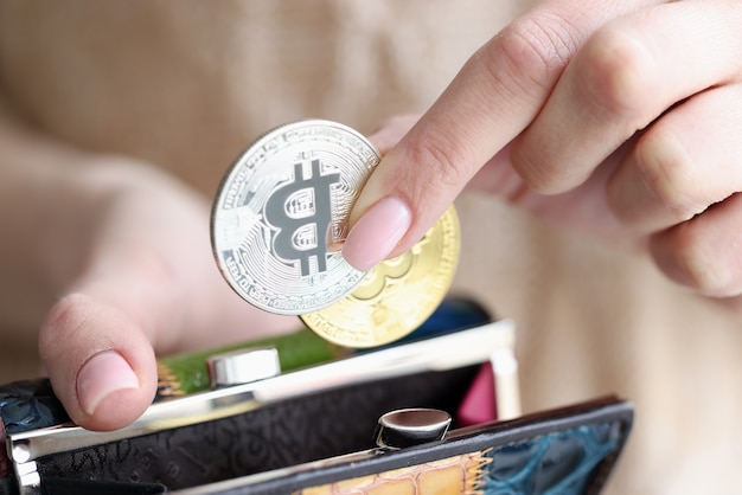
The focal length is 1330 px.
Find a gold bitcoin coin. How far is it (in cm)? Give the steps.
Pixel: (395, 291)
Edges: (331, 341), (460, 240)
Span in the image = sqrt((460 - 331)**2 + (341 - 240)**2) = 164 px
True span ~ 3.4 cm
Distance from the camera = focal length * true span / span in the image = 1330 * 3.4 / 164 = 27.6 cm
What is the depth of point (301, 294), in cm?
25.7
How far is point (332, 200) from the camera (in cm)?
25.6
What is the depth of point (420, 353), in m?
0.29
